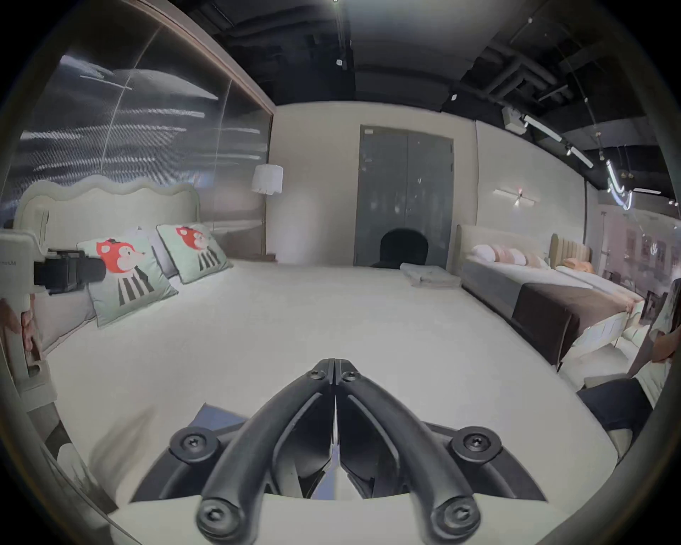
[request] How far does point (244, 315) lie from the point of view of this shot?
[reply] about 0.62 m
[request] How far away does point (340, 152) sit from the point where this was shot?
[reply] about 2.58 m
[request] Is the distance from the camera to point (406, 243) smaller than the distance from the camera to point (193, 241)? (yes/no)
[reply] no
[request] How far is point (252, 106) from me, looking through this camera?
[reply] about 1.90 m
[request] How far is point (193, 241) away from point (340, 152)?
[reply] about 2.40 m
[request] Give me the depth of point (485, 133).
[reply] about 2.20 m
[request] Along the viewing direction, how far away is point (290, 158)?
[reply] about 2.65 m
